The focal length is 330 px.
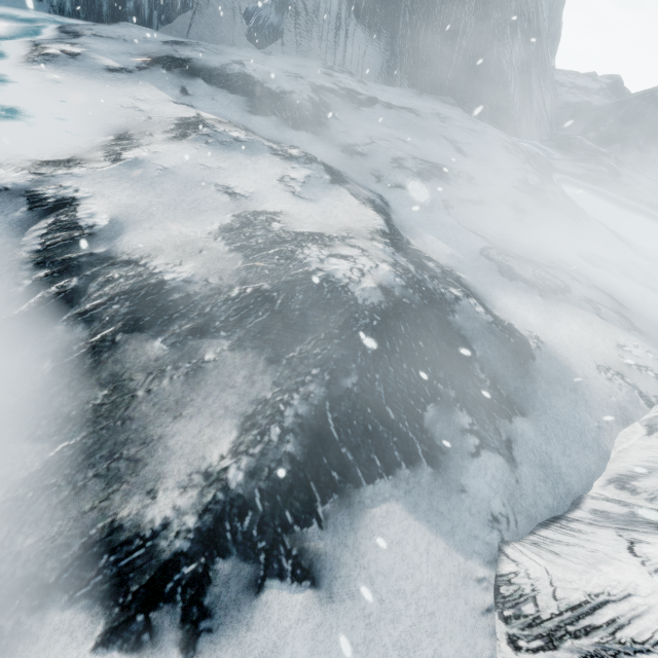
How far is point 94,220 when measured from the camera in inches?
145

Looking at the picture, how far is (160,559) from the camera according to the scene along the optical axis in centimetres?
191

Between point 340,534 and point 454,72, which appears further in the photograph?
point 454,72

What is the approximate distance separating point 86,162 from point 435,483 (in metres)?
5.82

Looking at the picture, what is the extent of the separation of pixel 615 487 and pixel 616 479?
0.36ft

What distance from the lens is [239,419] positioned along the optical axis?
2.43 m

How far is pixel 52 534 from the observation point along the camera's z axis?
1.96 metres

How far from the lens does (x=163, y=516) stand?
6.68 feet

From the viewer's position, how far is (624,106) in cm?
2125

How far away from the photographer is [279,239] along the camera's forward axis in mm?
3605

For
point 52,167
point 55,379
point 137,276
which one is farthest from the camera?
point 52,167

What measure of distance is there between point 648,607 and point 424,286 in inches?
113

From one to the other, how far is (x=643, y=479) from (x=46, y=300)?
219 inches

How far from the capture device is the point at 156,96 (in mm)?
7207

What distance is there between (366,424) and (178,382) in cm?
151

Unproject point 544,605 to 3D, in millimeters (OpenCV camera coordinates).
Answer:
(1344, 1722, 2053)

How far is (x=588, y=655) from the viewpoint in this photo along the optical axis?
181cm

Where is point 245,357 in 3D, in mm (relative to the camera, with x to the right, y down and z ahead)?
(-686, 232, 2695)

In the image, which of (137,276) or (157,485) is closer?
(157,485)

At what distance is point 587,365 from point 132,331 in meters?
5.19

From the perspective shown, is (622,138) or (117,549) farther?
(622,138)

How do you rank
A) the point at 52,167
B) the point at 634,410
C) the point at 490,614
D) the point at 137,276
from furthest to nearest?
the point at 52,167 > the point at 634,410 > the point at 137,276 > the point at 490,614

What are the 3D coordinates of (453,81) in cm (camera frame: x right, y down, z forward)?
(591, -1170, 1556)
